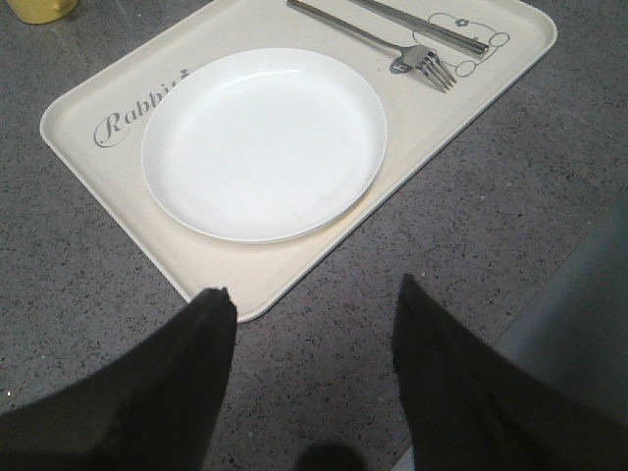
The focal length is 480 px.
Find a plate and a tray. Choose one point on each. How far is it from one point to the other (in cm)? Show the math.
Plate: pixel (265, 144), depth ≈ 37.6 cm
Tray: pixel (92, 127), depth ≈ 40.6 cm
Offset in the image plane ≈ 14.8 cm
Depth offset = 40.6 - 37.6 = 3.0 cm
Total distance = √(offset in the image plane² + depth offset²) = √(14.8² + 3.0²) = 15.1 cm
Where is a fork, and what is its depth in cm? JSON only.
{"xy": [419, 58], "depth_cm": 40.4}
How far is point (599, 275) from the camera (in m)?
0.302
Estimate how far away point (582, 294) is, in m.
0.296
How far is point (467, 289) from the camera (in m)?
0.304
